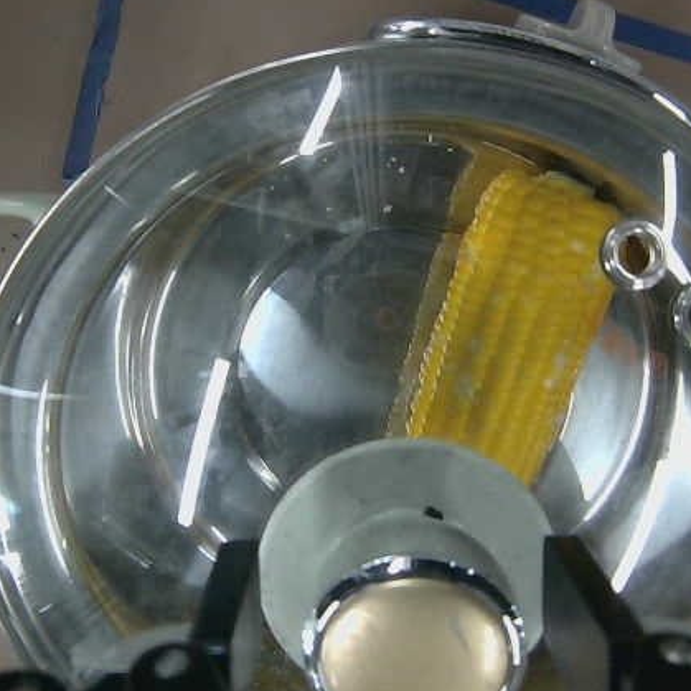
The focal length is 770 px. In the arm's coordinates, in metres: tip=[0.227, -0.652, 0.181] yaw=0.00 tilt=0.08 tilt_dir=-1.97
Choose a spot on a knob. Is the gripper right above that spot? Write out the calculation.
Knob: at (416, 647)
Going straight down, the gripper lands at: (399, 576)
Offset right in the image ≈ 0.003 m
Offset up in the image ≈ -0.007 m
Image right, in the arm's axes = (cos(yaw), sin(yaw)) = (cos(0.00), sin(0.00)) = (1.000, 0.000)
Image up, in the arm's axes = (-sin(yaw), cos(yaw)) = (0.000, 1.000)
Move = offset right × image right + offset up × image up = 0.003 × (1.000, 0.000) + (-0.007) × (0.000, 1.000) = (0.003, -0.007) m
Goal = tip + move = (0.227, -0.652) + (0.003, -0.007) = (0.230, -0.659) m
Distance to move = √(0.003² + (-0.007)²) = 0.008 m
Lined up (within 0.02 m)? 0.008 < 0.02, so yes
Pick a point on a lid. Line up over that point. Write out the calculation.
Lid: at (142, 399)
Going straight down, the gripper lands at: (399, 576)
Offset right in the image ≈ -0.081 m
Offset up in the image ≈ 0.009 m
Image right, in the arm's axes = (cos(yaw), sin(yaw)) = (cos(0.00), sin(0.00)) = (1.000, 0.000)
Image up, in the arm's axes = (-sin(yaw), cos(yaw)) = (0.000, 1.000)
Move = offset right × image right + offset up × image up = -0.081 × (1.000, 0.000) + 0.009 × (0.000, 1.000) = (-0.081, 0.009) m
Goal = tip + move = (0.227, -0.652) + (-0.081, 0.009) = (0.146, -0.643) m
Distance to move = √((-0.081)² + 0.009²) = 0.081 m
Already lined up (within 0.02 m)? 0.081 ≥ 0.02, so no
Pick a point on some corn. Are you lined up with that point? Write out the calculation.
Corn: at (513, 332)
Going straight down, the gripper lands at: (399, 576)
Offset right in the image ≈ 0.039 m
Offset up in the image ≈ 0.032 m
Image right, in the arm's axes = (cos(yaw), sin(yaw)) = (cos(0.00), sin(0.00)) = (1.000, 0.000)
Image up, in the arm's axes = (-sin(yaw), cos(yaw)) = (0.000, 1.000)
Move = offset right × image right + offset up × image up = 0.039 × (1.000, 0.000) + 0.032 × (0.000, 1.000) = (0.039, 0.032) m
Goal = tip + move = (0.227, -0.652) + (0.039, 0.032) = (0.266, -0.620) m
Distance to move = √(0.039² + 0.032²) = 0.050 m
Lined up (within 0.02 m)? 0.050 ≥ 0.02, so no
